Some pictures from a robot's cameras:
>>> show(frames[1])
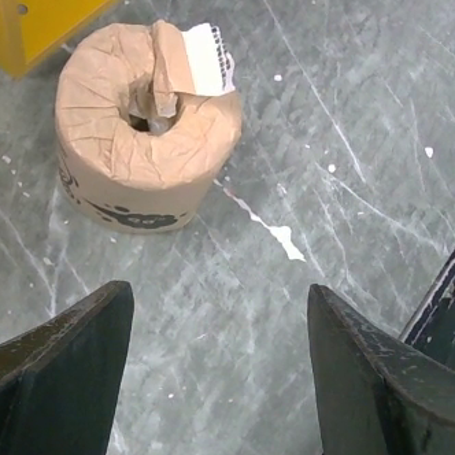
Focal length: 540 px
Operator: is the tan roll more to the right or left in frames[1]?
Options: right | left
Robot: left
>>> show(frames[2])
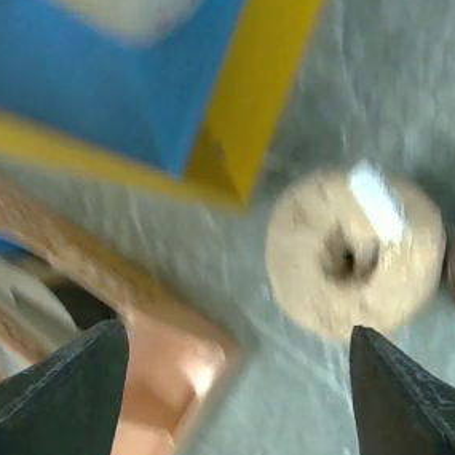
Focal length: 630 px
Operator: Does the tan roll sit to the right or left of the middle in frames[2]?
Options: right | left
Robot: right
